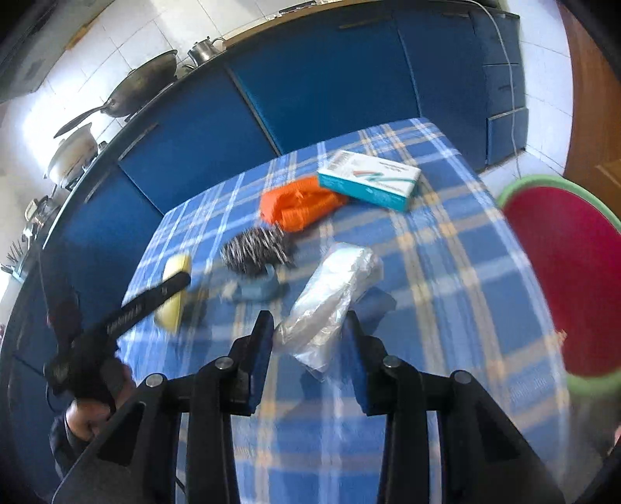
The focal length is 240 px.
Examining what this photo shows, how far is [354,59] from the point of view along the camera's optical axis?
17.65 inches

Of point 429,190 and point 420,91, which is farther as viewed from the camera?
point 420,91

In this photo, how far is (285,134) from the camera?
558 millimetres

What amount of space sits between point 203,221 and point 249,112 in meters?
0.327

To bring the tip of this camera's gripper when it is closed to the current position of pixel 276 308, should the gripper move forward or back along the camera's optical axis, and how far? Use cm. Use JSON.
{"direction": "forward", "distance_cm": 6.6}

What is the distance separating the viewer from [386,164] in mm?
207

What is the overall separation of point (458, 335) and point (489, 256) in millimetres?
66

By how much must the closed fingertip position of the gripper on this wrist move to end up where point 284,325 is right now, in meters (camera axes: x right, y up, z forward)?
(-0.014, -0.001, -0.004)

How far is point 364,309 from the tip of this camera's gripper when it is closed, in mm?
51

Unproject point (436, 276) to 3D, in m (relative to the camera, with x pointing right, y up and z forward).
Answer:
(0.091, -0.014, 0.151)

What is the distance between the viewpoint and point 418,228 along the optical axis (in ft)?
0.594

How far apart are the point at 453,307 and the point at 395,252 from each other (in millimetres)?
64

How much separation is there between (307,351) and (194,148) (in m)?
0.585

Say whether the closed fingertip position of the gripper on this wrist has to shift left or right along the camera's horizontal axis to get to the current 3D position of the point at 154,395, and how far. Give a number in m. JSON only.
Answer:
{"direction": "left", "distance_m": 0.050}

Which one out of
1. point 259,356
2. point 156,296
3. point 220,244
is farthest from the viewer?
point 220,244

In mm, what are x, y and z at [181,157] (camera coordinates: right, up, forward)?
(-325, 255, 514)

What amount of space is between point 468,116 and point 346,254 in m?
0.928

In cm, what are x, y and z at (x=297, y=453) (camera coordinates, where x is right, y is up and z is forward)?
(-0.6, -12.7, 11.4)

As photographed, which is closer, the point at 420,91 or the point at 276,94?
the point at 276,94

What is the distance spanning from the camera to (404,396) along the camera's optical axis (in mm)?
57

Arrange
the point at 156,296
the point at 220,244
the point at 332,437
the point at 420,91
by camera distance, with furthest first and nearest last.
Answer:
the point at 420,91, the point at 220,244, the point at 156,296, the point at 332,437

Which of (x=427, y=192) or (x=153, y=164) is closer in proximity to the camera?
(x=427, y=192)

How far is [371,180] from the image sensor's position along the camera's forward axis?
0.642 ft

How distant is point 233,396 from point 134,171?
2.189 ft

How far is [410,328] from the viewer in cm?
13.8

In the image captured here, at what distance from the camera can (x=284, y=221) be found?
0.706ft

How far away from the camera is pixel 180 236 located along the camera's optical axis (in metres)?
0.370
